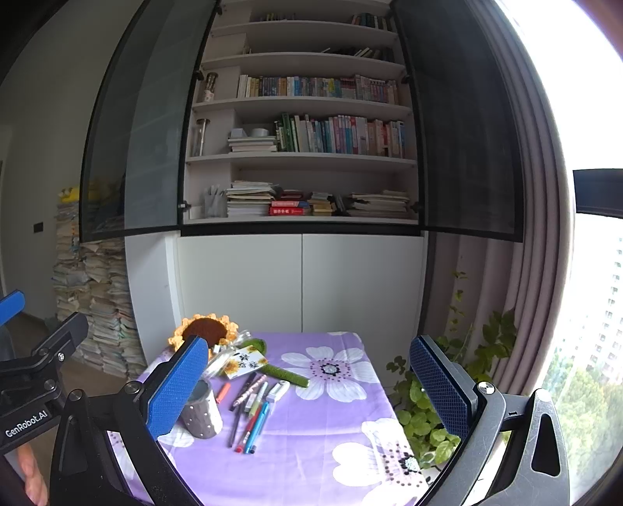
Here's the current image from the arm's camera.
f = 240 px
Which is nearest the camera out of point (x=422, y=143) and point (x=282, y=469)?
Pretty sure it's point (x=282, y=469).
Estimate how far from the lens the pens at (x=251, y=425) is. Give it in cm.
It's about 35.8 cm away.
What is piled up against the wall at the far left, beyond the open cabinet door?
Tall stacks of paper
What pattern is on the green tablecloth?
The tablecloth is purple, with white flowers
what depth is the holder at (x=200, y=410) at
Give it in cm.
About 30.1 cm from the camera.
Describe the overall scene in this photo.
A table with a floral cloth stands in front of a tall cabinet whose dark glass doors are open, showing shelves of books. Pens, a cylindrical container and a sunflower decoration lie on the table, and black gripper arms with blue pads reach in from both sides. A curtain, a leafy plant and a bright window are on the right.
